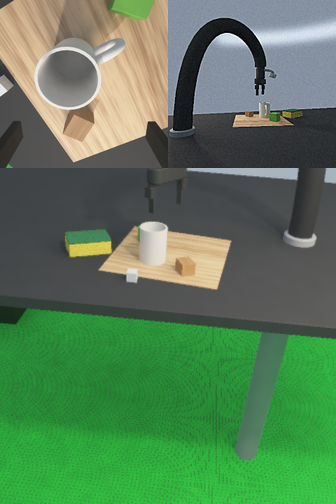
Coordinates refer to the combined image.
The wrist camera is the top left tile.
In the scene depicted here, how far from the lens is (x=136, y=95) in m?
0.256

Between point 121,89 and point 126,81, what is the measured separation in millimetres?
15

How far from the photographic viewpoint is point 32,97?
0.850ft

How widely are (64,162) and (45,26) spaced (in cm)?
25.0

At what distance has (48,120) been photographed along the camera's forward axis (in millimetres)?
275

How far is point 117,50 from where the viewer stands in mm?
158

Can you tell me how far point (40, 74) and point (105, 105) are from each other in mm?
135

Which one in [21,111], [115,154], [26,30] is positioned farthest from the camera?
[115,154]

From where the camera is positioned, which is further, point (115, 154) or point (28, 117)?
point (115, 154)

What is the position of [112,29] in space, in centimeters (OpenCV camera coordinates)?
(4.0, -7.5, 22.0)

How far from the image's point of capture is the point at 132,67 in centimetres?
23.9

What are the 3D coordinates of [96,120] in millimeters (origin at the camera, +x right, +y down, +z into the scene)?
(21, 64, 275)

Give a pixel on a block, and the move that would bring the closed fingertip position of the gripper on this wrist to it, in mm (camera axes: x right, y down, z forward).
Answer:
(78, 124), offset (-8, 26, 121)

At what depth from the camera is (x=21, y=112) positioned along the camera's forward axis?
0.271 metres

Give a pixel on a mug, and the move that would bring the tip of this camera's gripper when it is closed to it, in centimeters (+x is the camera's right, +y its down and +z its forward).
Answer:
[73, 71], offset (-1.5, -5.2, 11.9)

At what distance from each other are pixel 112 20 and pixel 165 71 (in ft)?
0.362

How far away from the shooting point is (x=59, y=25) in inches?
8.60

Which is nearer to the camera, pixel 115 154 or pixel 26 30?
pixel 26 30

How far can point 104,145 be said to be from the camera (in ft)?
0.963
